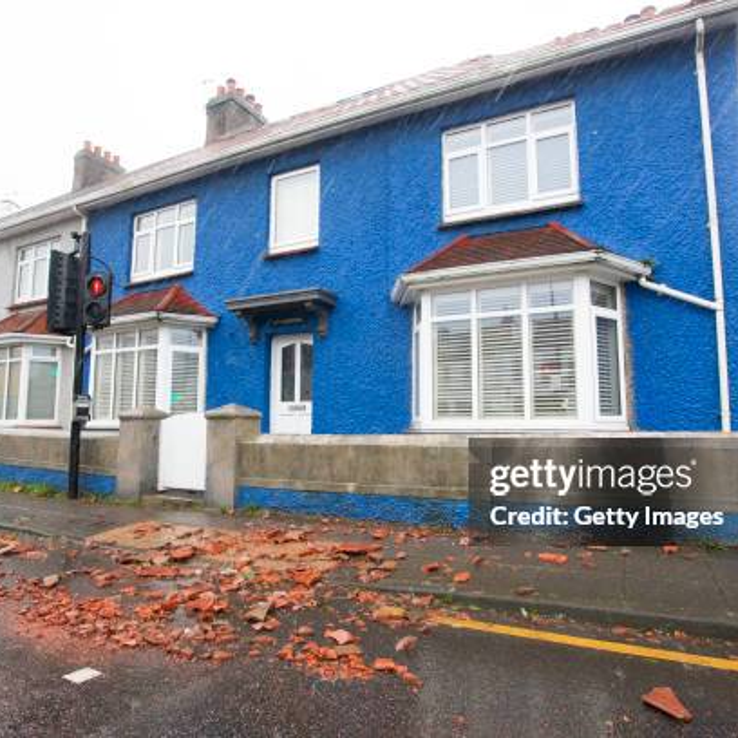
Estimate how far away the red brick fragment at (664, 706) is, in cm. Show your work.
Edge pixels: (644, 693), (692, 718)
Actual size ≈ 28.0 cm
Size in pixels = sqrt((692 - 644)^2 + (718 - 693)^2) = 54 px
Focal length ≈ 540 px
Distance from the camera = focal length * actual size / size in pixels = 540 * 28.0 / 54 = 280.0 cm
